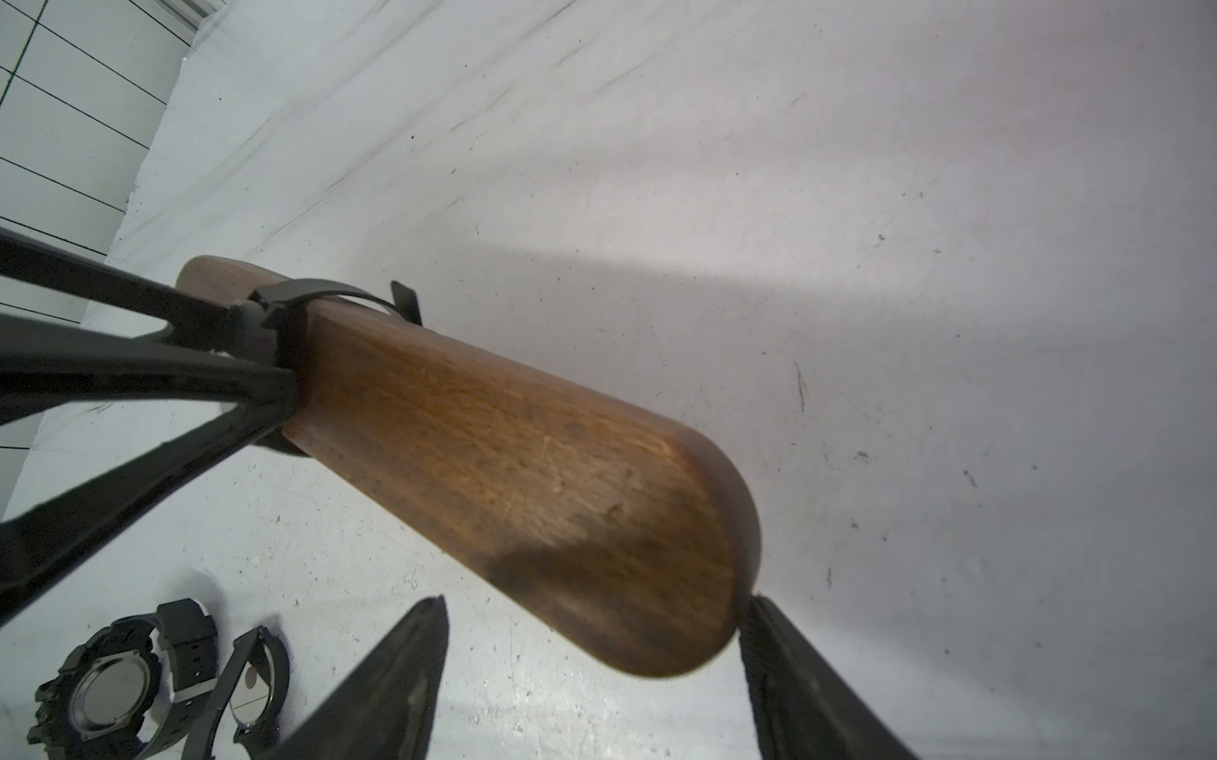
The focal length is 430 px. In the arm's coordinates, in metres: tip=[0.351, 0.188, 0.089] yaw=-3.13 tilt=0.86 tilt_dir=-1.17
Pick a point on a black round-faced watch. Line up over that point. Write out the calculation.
Black round-faced watch: pixel (95, 700)
Spot straight below the gripper: (593, 622)
Offset right in the image ≈ -0.328 m
Offset up in the image ≈ -0.072 m
Image right, in the arm's axes = (cos(yaw), sin(yaw)) = (cos(-3.13), sin(-3.13)) = (-1.000, -0.012)
Image up, in the arm's axes = (-sin(yaw), cos(yaw)) = (0.012, -1.000)
Move = offset right × image right + offset up × image up = -0.328 × (-1.000, -0.012) + (-0.072) × (0.012, -1.000) = (0.327, 0.076) m
Target = tip + move = (0.351, 0.188) + (0.327, 0.076) = (0.678, 0.264) m
Distance to move = √(0.327² + 0.076²) = 0.336 m
Lined up before the move (within 0.02 m)? 0.336 ≥ 0.02, so no
